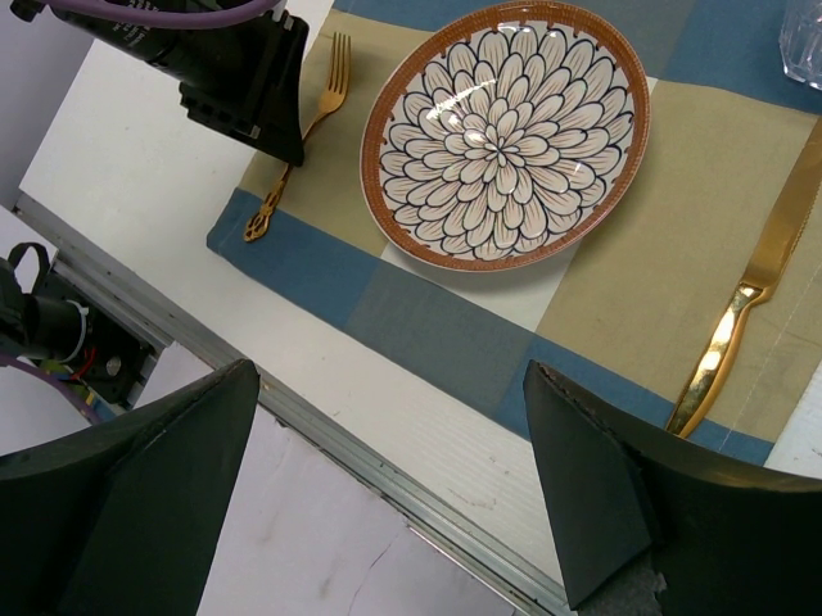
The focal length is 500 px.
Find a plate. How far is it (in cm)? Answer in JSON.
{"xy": [506, 137], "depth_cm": 37.4}
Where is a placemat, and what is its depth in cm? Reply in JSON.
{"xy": [620, 311], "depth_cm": 32.3}
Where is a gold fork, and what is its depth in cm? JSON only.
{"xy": [335, 93], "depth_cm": 45.8}
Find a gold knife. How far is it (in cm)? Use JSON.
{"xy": [786, 221], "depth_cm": 29.6}
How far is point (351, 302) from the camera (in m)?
0.41
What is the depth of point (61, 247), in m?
0.60
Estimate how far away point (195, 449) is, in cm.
10.8
